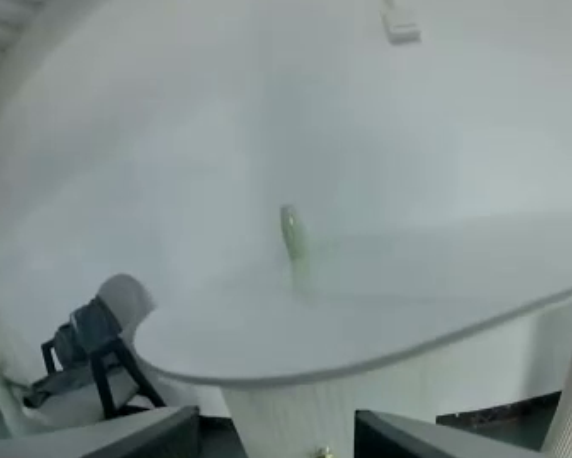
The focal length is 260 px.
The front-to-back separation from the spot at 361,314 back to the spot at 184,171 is 24.6 in.
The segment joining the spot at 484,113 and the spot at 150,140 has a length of 41.8 in.
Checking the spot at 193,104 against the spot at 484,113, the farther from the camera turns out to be the spot at 193,104.
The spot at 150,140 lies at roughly 33.6 in from the camera.
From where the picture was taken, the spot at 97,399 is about 23.2 in away.
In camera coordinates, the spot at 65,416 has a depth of 19.6 in.
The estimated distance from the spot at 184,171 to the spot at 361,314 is 31.2 in.
